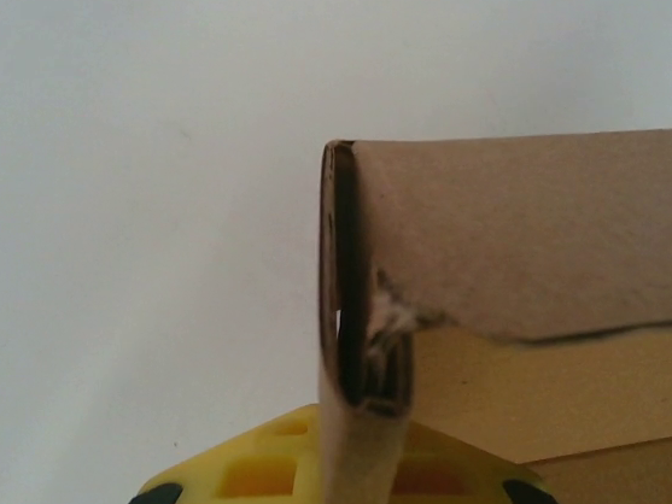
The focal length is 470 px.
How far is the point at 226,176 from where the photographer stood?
0.761 ft

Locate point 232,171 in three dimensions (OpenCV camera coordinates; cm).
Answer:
(-5.1, -3.9, 23.1)

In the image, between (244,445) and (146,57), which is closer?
(244,445)

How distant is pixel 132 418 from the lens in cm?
24.5

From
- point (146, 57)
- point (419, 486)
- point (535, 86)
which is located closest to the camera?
point (419, 486)

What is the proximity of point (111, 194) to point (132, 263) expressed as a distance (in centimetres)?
3.7

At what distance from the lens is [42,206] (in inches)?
9.84

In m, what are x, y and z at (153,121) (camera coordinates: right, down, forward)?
(-0.092, -0.066, 0.237)

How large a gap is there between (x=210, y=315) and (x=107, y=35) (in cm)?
15.2

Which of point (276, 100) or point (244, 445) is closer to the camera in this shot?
point (244, 445)

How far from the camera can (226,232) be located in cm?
23.3

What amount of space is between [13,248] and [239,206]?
130mm

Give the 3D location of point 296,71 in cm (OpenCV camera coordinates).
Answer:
(-1.9, -8.6, 22.4)

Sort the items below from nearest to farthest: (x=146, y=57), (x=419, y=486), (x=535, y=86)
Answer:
(x=419, y=486)
(x=535, y=86)
(x=146, y=57)

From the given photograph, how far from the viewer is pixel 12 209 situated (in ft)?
0.831

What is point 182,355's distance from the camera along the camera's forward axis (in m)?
0.239

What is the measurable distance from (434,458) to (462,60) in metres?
0.188

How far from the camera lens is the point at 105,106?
242 mm

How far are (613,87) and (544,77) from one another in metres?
0.029

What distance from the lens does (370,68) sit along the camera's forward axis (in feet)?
0.717

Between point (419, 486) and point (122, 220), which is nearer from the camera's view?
point (419, 486)

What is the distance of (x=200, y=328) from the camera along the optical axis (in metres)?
0.237

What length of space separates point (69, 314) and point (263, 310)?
0.352 feet
